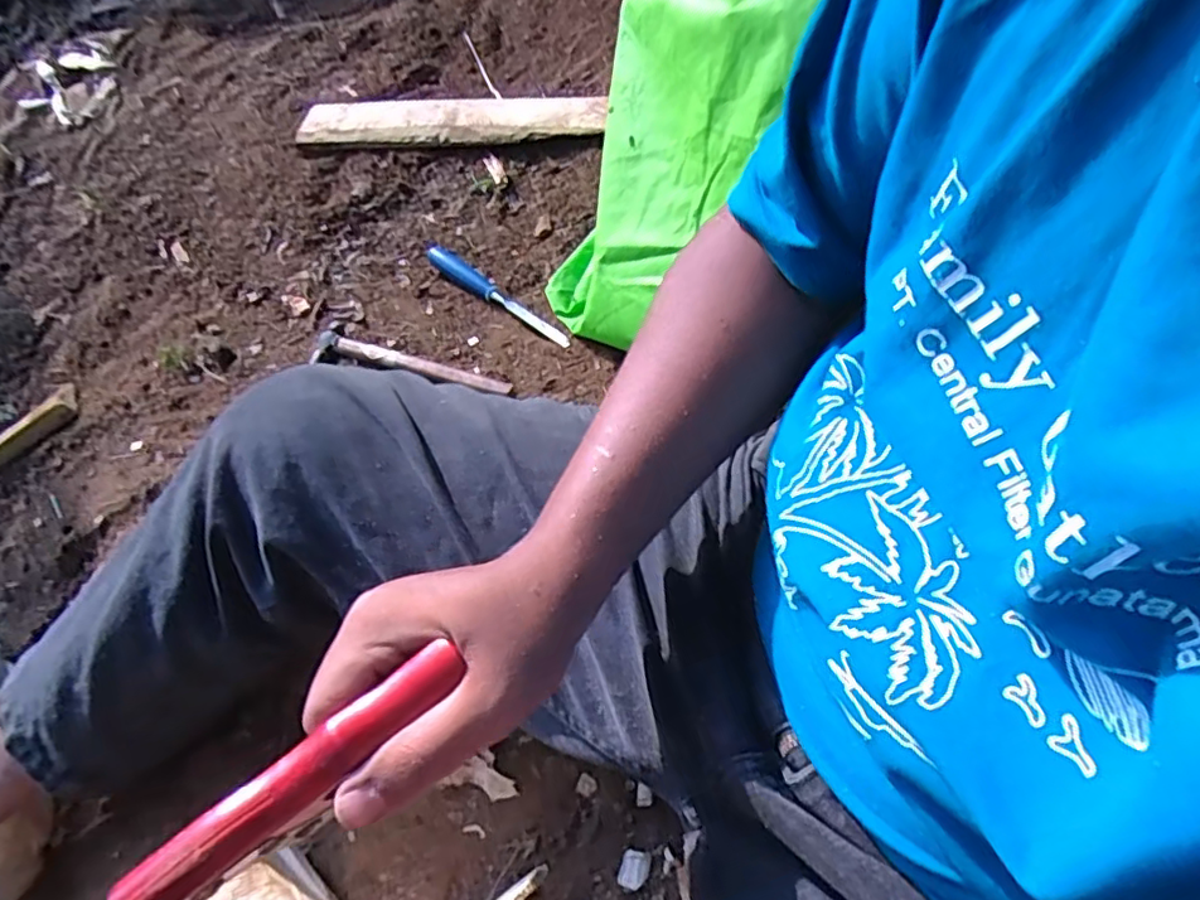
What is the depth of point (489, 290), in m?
0.81
